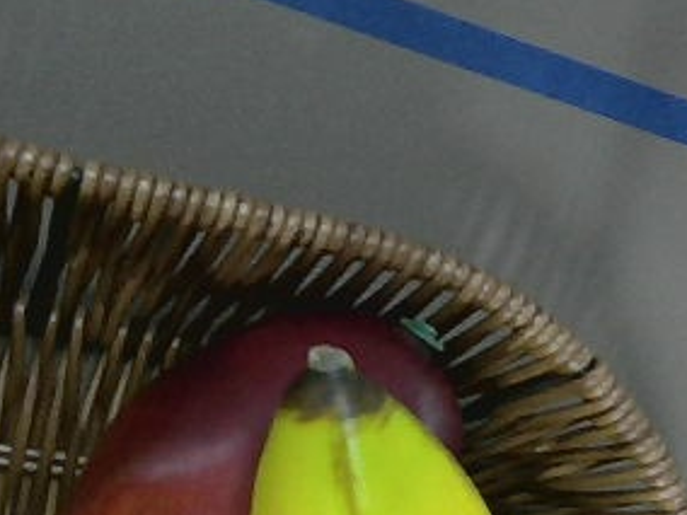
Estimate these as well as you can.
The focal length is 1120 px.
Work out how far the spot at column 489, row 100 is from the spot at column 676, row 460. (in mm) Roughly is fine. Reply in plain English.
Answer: Roughly 104 millimeters in a straight line.
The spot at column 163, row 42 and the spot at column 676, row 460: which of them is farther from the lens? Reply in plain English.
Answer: That would be the spot at column 676, row 460.
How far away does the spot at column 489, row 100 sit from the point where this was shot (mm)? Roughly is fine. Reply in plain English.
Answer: Approximately 255 millimeters.
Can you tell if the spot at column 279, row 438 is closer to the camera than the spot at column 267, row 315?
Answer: Yes
